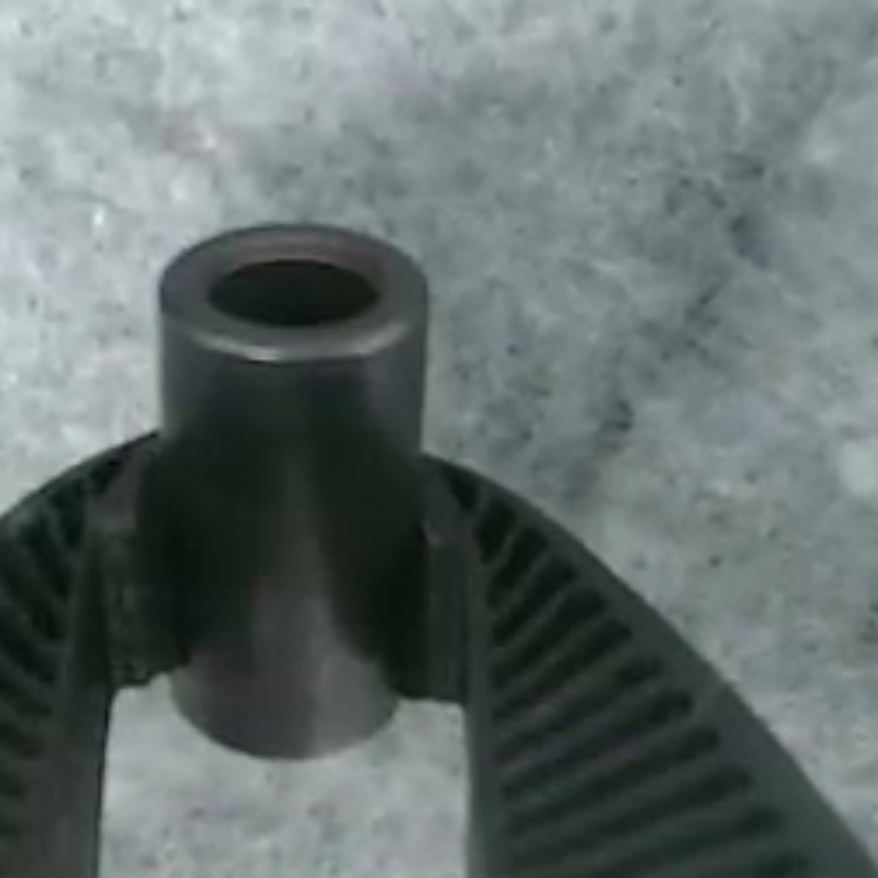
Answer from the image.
Input: wondering how long the black sleeve at pixel (295, 610) is
Use mm. Answer in a sentence.
Output: It comes to about 41 millimeters.
Input: How far away from the viewer does the black sleeve at pixel (295, 610) sit, in mm? Answer in a sentence.
Output: I'd say 115 millimeters.
Input: Please work out how wide the black sleeve at pixel (295, 610) is. Use mm. Tell me briefly.
Output: Something like 20 millimeters.
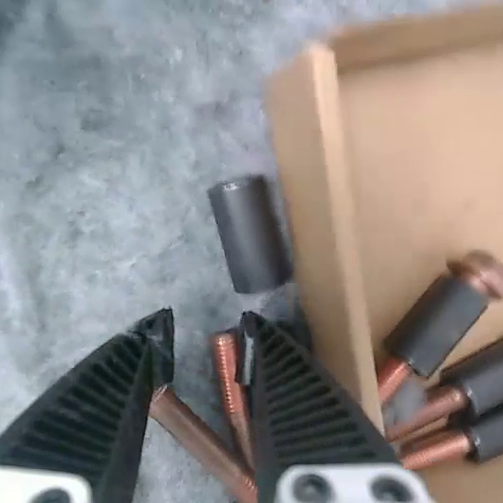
Input: wondering how long the short dark metal sleeve at pixel (246, 234) is
Use mm. Answer in a sentence.
Output: It comes to about 38 millimeters.
Input: How far away from the viewer does the short dark metal sleeve at pixel (246, 234) sit, in mm? Answer in a sentence.
Output: I'd say 149 millimeters.
Input: Please work out how wide the short dark metal sleeve at pixel (246, 234) is. Use mm. Tell me briefly.
Output: Something like 21 millimeters.
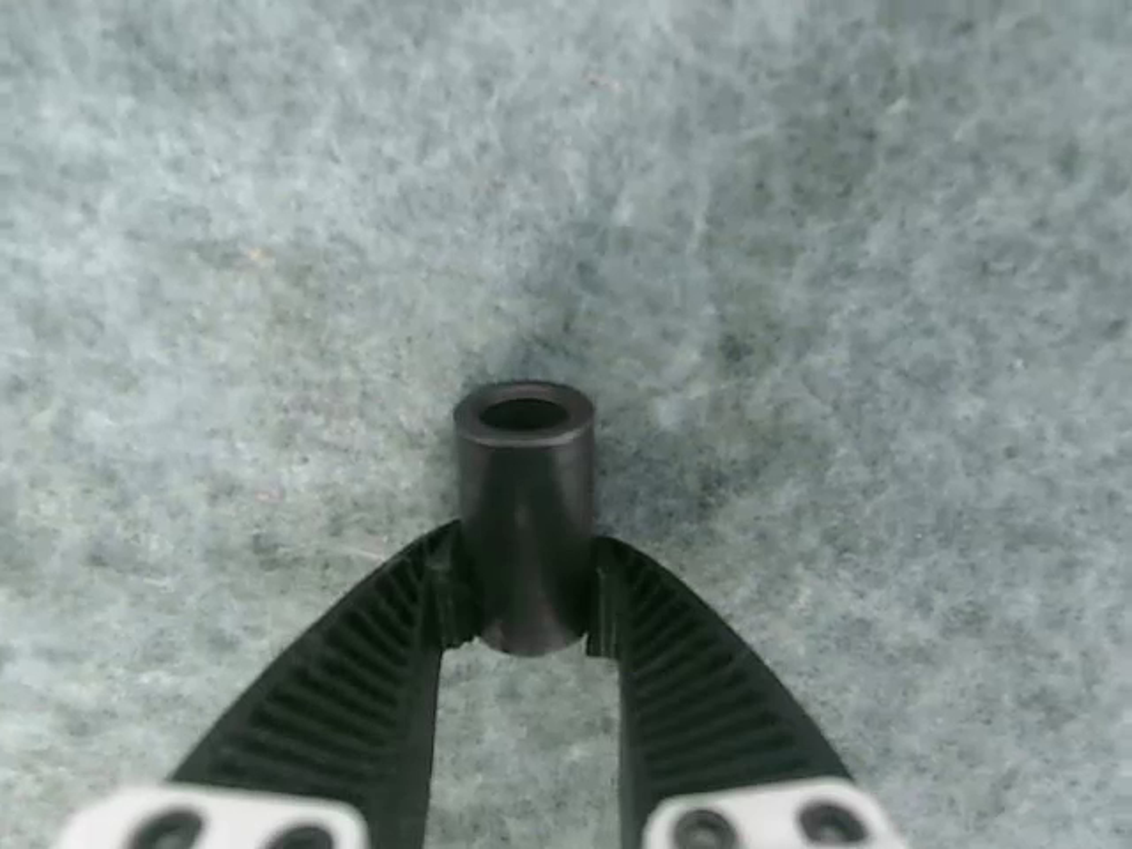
Input: How far away from the viewer does the black sleeve at pixel (526, 504) sit, in mm? Answer in a sentence.
Output: I'd say 103 millimeters.
